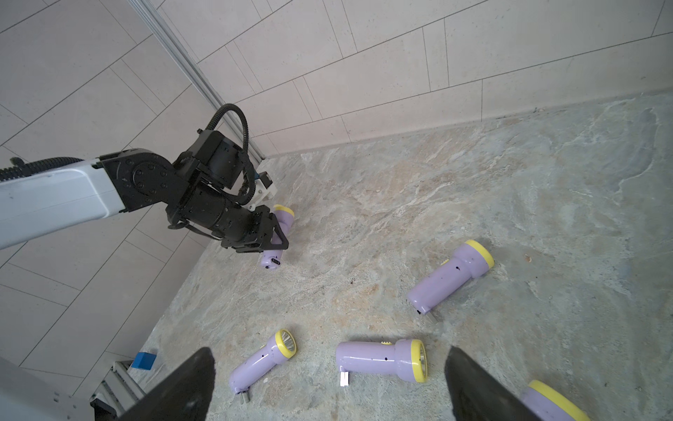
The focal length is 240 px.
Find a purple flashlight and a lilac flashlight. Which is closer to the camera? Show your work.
Purple flashlight: pixel (548, 404), depth ~ 22.4 cm
Lilac flashlight: pixel (470, 262), depth ~ 32.8 cm
Depths: 22.4 < 32.8
Closer to the camera: purple flashlight
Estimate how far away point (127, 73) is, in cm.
61.5
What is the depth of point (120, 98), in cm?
60.5
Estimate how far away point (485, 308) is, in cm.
32.4
